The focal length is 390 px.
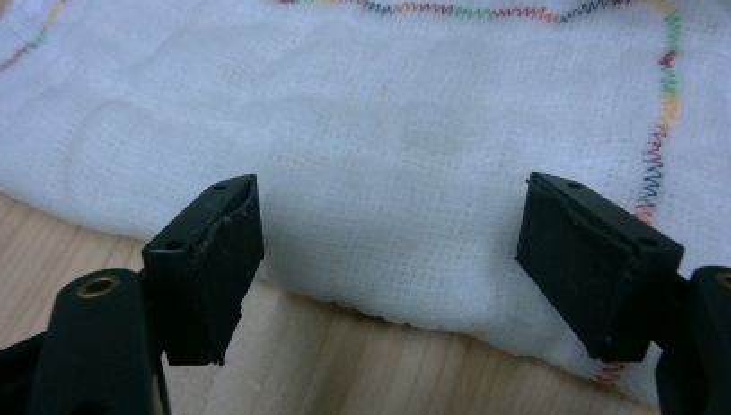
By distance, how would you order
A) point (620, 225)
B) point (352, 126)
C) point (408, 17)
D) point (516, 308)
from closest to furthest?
point (620, 225)
point (516, 308)
point (352, 126)
point (408, 17)

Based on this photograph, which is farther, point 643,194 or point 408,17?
point 408,17

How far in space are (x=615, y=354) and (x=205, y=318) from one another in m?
0.072

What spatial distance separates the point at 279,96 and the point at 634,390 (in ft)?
0.402

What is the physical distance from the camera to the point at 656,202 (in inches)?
3.74

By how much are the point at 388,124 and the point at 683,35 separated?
95 millimetres

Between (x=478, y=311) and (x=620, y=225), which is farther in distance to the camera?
(x=478, y=311)

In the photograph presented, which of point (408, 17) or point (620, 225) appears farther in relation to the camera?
point (408, 17)

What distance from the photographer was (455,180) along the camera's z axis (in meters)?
0.098

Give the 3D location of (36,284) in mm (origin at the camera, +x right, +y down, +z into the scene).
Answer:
(-103, 24, 122)

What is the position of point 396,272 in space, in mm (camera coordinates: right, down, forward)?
(7, 15, 92)

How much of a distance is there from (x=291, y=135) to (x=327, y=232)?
0.031m

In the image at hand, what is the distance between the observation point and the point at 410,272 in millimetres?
92

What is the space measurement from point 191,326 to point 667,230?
4.19 inches

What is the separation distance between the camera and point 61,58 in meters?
0.149

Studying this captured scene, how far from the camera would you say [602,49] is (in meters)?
0.122

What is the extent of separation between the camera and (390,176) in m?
0.100

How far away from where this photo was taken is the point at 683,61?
11.6 cm

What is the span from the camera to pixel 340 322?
0.109 m

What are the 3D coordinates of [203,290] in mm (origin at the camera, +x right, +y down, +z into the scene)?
(-27, 14, 66)

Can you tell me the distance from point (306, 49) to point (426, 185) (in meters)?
0.072

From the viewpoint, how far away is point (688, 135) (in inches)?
4.25

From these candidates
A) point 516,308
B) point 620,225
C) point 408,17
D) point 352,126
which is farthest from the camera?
point 408,17
